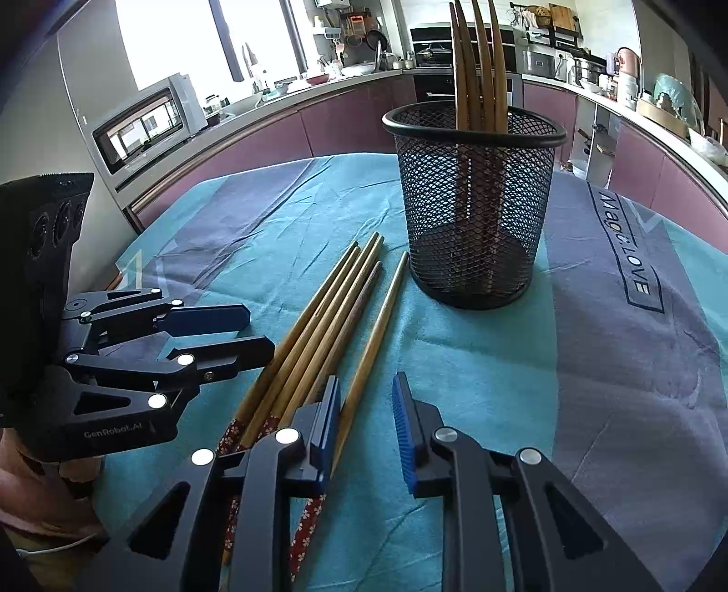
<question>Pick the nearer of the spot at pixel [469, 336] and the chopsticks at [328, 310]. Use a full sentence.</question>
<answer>Looking at the spot at pixel [469, 336] and the chopsticks at [328, 310], the camera sits closer to the spot at pixel [469, 336].</answer>
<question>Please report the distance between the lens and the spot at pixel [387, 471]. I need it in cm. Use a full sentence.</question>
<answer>The spot at pixel [387, 471] has a depth from the camera of 10.2 centimetres.</answer>
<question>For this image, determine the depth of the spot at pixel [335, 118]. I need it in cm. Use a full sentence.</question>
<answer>Judging by eye, the spot at pixel [335, 118] is 103.6 centimetres from the camera.</answer>
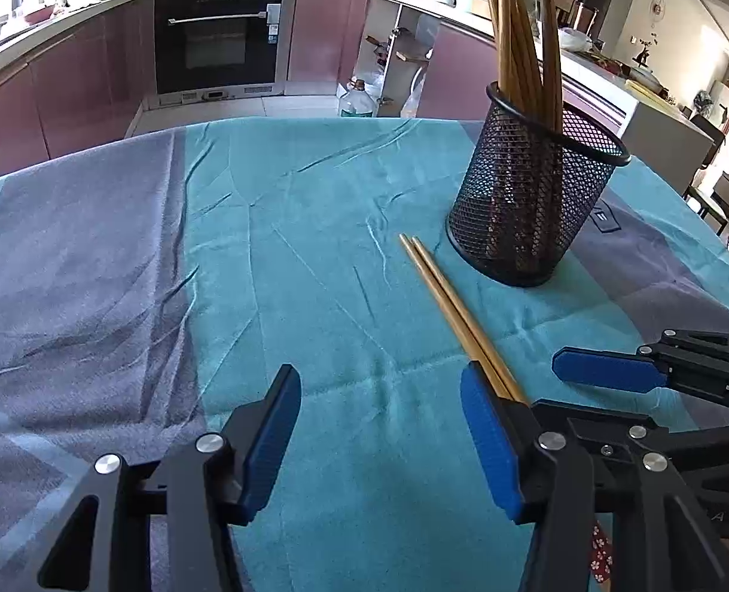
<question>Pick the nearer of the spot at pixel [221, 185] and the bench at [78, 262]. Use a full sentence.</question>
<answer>Looking at the spot at pixel [221, 185] and the bench at [78, 262], the camera sits closer to the bench at [78, 262].</answer>
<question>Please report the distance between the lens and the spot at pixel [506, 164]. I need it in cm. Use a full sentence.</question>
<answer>The spot at pixel [506, 164] has a depth from the camera of 16.2 centimetres.</answer>
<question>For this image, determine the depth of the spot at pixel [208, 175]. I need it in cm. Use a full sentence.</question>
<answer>Judging by eye, the spot at pixel [208, 175] is 21.6 centimetres from the camera.</answer>
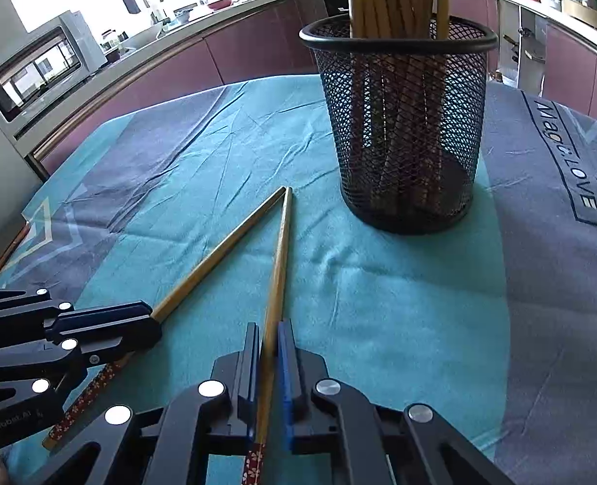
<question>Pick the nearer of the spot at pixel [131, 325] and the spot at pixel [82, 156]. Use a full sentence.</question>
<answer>Looking at the spot at pixel [131, 325] and the spot at pixel [82, 156], the camera sits closer to the spot at pixel [131, 325].</answer>
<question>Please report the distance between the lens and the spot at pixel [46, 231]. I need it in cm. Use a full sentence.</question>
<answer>The spot at pixel [46, 231] has a depth from the camera of 24.1 centimetres.</answer>
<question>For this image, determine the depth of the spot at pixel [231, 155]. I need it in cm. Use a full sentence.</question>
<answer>Judging by eye, the spot at pixel [231, 155] is 22.6 centimetres from the camera.</answer>
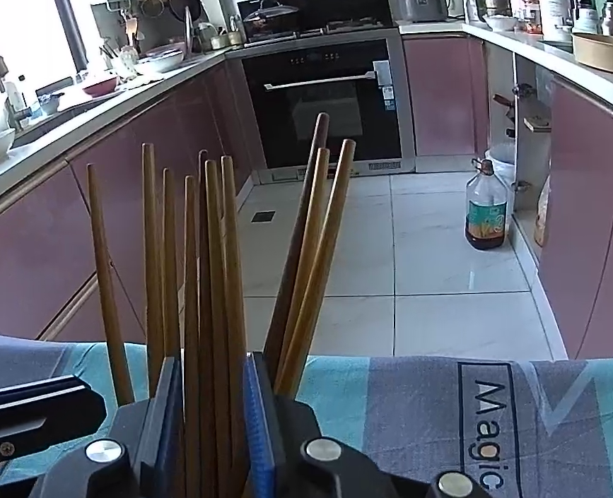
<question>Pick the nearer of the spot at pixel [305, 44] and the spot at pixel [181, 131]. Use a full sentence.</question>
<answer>Looking at the spot at pixel [305, 44] and the spot at pixel [181, 131], the camera sits closer to the spot at pixel [181, 131].</answer>
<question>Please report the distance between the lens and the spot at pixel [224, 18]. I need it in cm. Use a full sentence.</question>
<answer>The spot at pixel [224, 18] has a depth from the camera of 233.8 centimetres.</answer>
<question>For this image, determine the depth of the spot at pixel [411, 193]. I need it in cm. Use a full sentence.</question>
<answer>Judging by eye, the spot at pixel [411, 193] is 207.1 centimetres from the camera.</answer>
